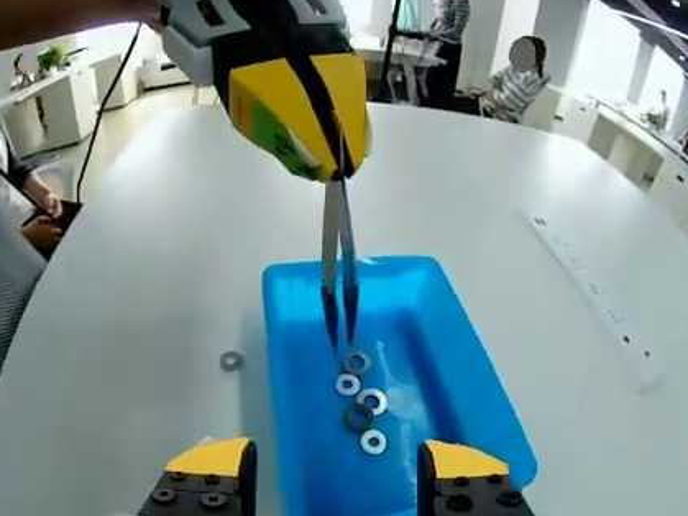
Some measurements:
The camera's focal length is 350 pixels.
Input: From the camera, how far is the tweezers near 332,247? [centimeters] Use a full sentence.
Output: The range from the camera to the tweezers near 332,247 is 12.9cm.
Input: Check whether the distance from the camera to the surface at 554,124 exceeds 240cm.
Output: Yes
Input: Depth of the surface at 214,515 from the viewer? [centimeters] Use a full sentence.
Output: The range from the camera to the surface at 214,515 is 5.9cm.
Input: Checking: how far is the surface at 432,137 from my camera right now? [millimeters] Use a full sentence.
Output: The distance from the camera to the surface at 432,137 is 608mm.
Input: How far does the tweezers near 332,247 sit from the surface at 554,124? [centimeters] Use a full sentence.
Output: Going straight from the surface at 554,124 to the tweezers near 332,247 covers 435.9cm.
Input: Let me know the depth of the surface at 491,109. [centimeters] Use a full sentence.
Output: The z-distance from the camera to the surface at 491,109 is 186.0cm.
